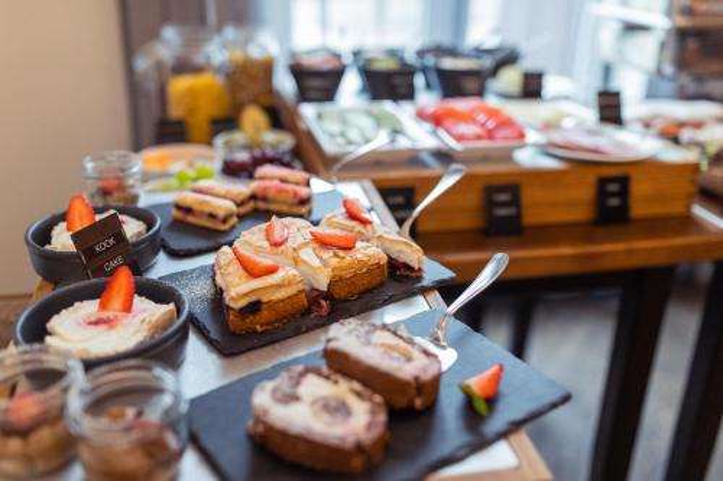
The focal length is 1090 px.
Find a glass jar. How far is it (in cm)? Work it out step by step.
Position in the image: (182, 80)
Edges: (171, 25), (197, 142)
Apparent size = √((197 - 171)² + (142 - 25)²) = 120 px
Real size ≈ 19.2 cm
Distance = focal length × real size / apparent size = 1090 × 19.2 / 120 = 174.4 cm
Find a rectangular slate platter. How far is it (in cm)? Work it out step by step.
Position in the image: (308, 321)
Edges: (193, 315), (453, 278)
Apparent size = √((453 - 193)² + (315 - 278)²) = 263 px
Real size ≈ 24.9 cm
Distance = focal length × real size / apparent size = 1090 × 24.9 / 263 = 103.2 cm
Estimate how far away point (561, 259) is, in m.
1.377
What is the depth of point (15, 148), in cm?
167.7
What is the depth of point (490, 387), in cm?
90.5
